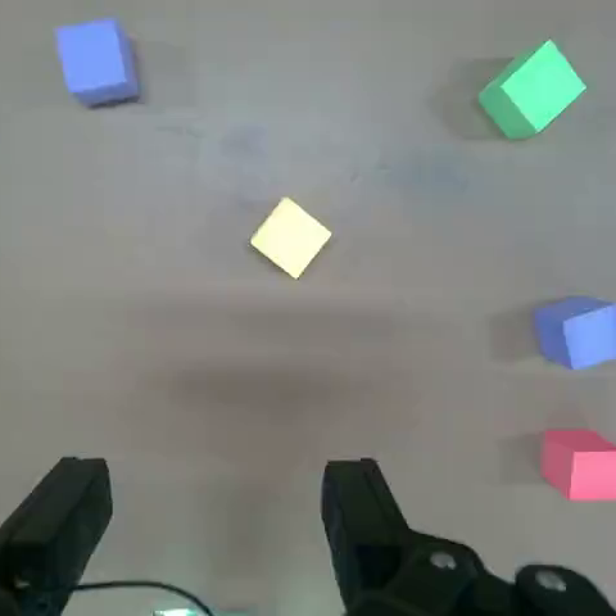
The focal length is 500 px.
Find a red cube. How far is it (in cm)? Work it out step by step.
Position in the image: (583, 462)
Opposite edges: (583, 430), (583, 499)
Span in pixels = 499 - 430 = 69 px
True span ≈ 8.5 cm
Distance = focal length × true span / span in pixels = 500 × 8.5 / 69 = 61.6 cm
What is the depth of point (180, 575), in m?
0.67
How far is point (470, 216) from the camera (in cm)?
57.2
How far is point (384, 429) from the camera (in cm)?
62.2
